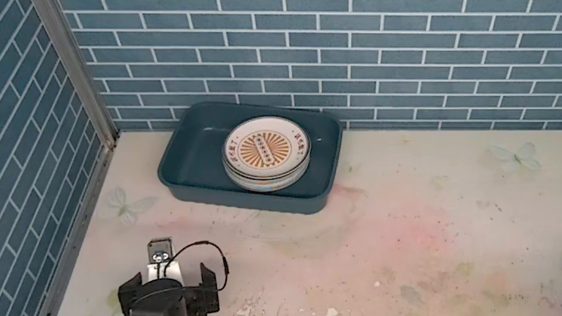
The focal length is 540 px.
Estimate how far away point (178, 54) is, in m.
1.129
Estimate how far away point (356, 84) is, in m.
1.185
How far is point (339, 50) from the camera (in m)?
1.114
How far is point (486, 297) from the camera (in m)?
0.981
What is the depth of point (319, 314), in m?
0.959
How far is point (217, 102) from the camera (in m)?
1.230
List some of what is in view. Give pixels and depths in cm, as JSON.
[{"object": "orange sunburst plate", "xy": [263, 153], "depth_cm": 113.0}, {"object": "teal plastic bin", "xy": [194, 175], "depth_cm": 116.3}]
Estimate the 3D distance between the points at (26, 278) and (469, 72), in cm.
95.2
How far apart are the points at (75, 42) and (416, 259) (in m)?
0.814
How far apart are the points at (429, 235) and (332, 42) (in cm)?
43.7
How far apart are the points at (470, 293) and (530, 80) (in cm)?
50.3
